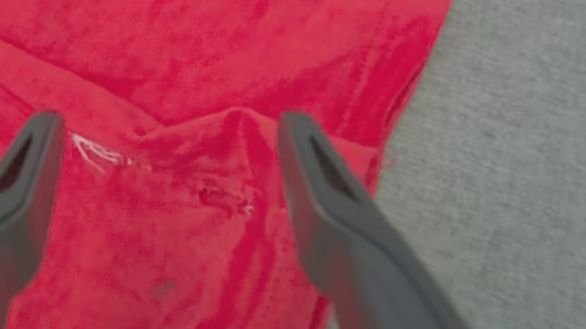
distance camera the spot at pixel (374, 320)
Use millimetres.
Approximately 75 millimetres.

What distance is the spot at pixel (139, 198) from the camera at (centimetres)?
About 15.5 centimetres.

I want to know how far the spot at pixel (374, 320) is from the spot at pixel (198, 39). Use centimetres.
Estimated: 12.2 centimetres.

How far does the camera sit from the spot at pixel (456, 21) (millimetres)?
Depth: 194 millimetres.

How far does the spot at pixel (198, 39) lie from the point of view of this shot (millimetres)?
173 millimetres, roughly.

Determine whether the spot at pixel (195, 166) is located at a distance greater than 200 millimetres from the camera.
no

